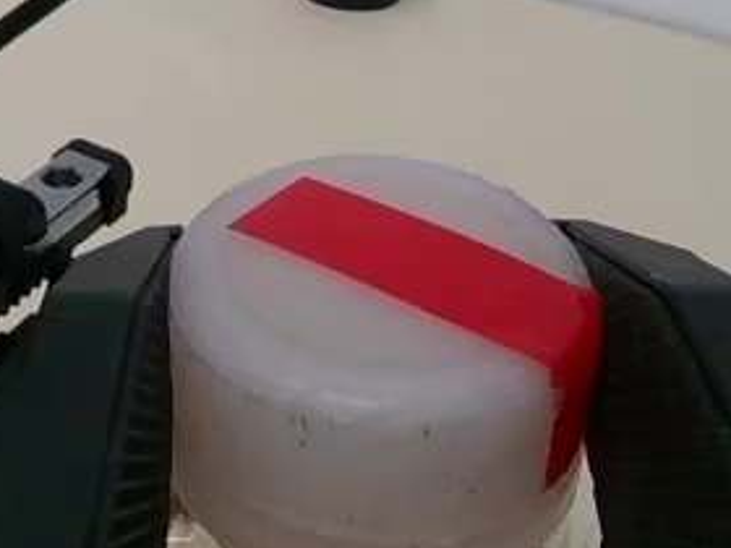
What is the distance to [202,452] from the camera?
0.09 metres

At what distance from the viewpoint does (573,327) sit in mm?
88

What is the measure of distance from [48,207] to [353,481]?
86mm

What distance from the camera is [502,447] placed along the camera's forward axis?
3.32 inches

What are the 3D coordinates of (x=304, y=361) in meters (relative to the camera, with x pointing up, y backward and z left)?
(-0.007, -0.084, 0.005)

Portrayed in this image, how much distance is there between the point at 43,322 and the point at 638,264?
0.05m

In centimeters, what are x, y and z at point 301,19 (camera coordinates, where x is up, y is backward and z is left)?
(14.9, -59.1, 3.8)

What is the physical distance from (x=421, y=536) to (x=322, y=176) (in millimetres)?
37

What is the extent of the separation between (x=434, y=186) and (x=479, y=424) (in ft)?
0.10

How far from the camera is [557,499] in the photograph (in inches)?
3.65

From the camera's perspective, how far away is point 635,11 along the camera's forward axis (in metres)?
0.65

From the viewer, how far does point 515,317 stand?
0.290ft

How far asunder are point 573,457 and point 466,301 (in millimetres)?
16

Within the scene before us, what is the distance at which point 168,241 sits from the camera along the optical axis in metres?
0.10

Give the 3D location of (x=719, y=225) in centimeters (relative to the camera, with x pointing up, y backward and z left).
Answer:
(2.1, -45.2, -14.9)

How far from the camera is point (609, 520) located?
9.1 centimetres

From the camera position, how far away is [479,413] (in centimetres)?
8.3

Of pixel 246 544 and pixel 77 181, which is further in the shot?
pixel 77 181

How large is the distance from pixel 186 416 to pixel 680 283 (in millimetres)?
42
